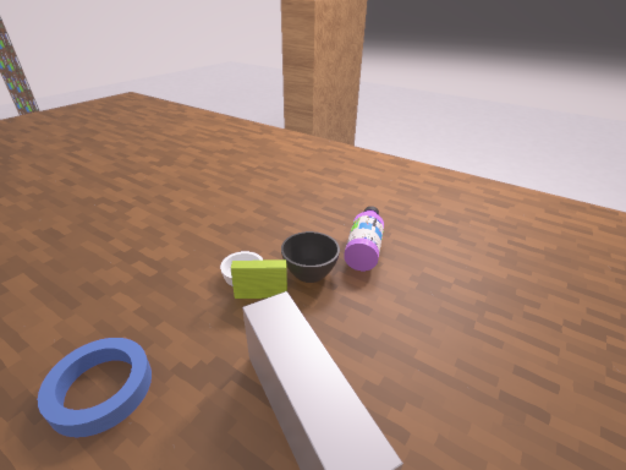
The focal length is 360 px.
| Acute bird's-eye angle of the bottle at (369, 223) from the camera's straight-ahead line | 14° |
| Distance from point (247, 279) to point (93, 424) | 9 inches |
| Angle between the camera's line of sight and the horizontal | 35° |
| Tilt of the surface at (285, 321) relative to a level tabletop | 0° |
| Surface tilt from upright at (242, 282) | 0° |
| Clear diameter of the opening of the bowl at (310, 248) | 3 inches |
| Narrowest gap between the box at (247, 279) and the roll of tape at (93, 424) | 5 inches |
